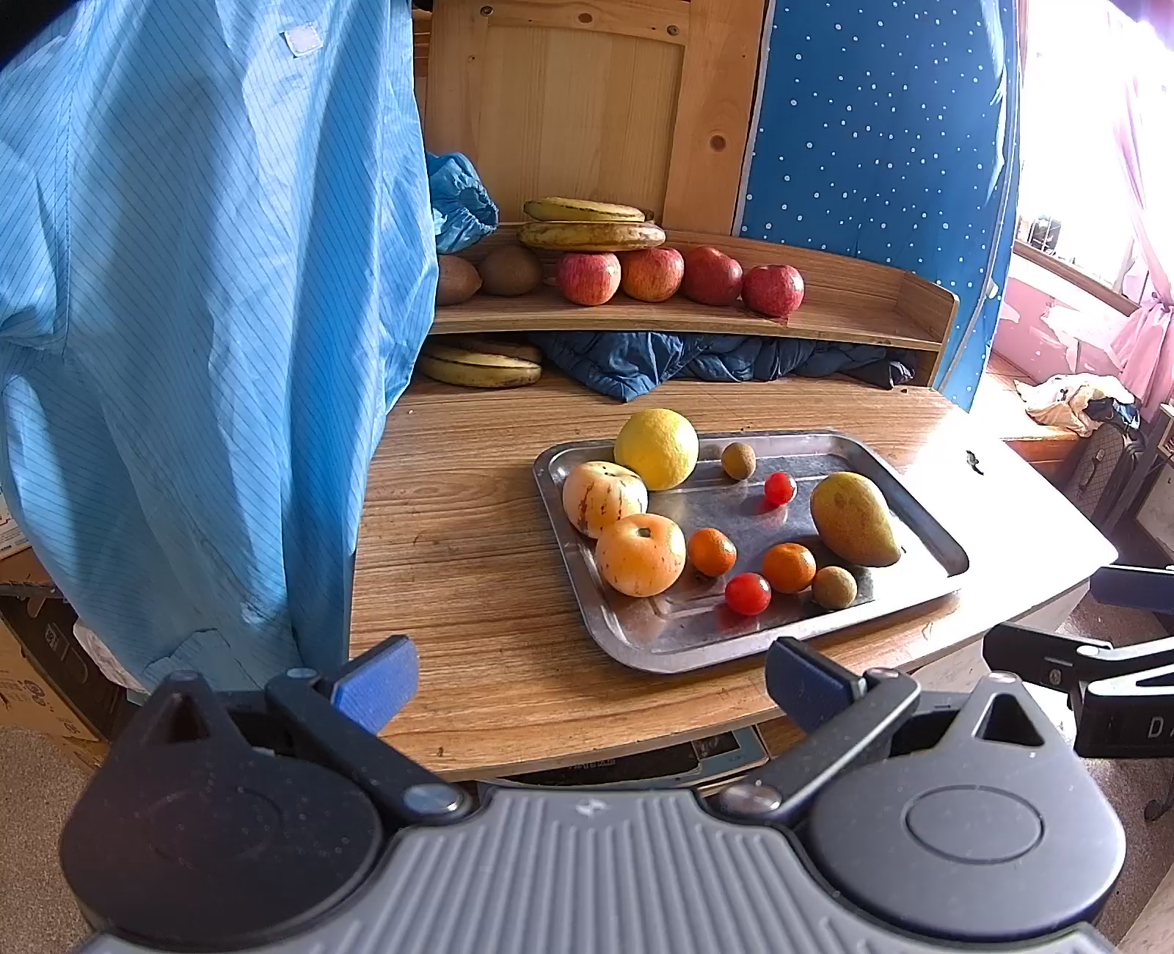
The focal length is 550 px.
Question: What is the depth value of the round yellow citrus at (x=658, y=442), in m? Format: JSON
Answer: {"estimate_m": 0.343}

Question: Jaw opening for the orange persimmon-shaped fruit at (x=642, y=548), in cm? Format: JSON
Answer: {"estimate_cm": 4.7}

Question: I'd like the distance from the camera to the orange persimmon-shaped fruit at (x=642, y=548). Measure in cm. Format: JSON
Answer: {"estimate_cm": 27.3}

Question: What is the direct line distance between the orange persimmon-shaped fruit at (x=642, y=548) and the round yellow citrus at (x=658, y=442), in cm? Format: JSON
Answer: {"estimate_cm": 9.5}

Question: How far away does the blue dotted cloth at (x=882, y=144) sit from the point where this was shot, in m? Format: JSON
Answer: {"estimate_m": 0.489}

